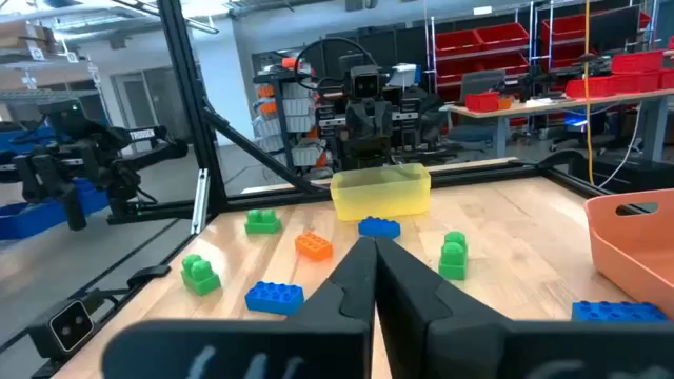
Would the orange bin at [630, 237] be left of centre in a horizontally flipped copy of this image? Answer: yes
Would the part of the orange bin at [630, 237] be in the half of this photo touching the neighbouring image if the neighbour went on the right? Answer: yes
